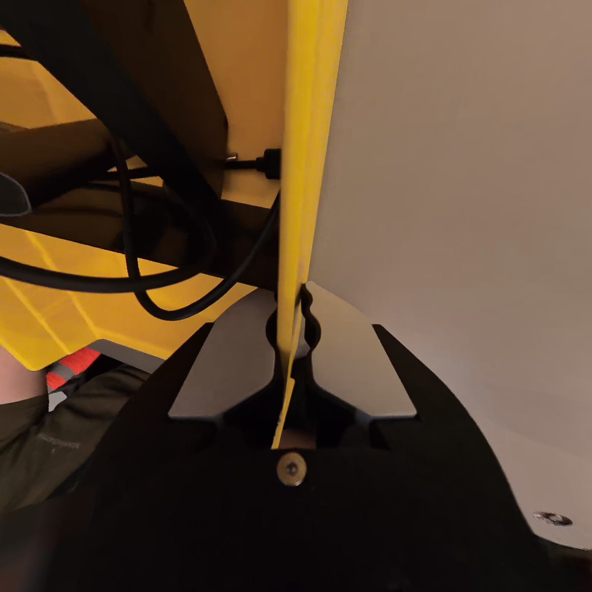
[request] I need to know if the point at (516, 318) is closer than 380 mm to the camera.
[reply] yes
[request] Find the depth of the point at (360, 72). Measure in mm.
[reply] 112 mm
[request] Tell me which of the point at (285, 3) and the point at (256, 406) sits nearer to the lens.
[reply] the point at (256, 406)
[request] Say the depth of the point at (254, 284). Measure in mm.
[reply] 109 mm
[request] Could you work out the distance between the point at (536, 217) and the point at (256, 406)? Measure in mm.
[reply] 159 mm
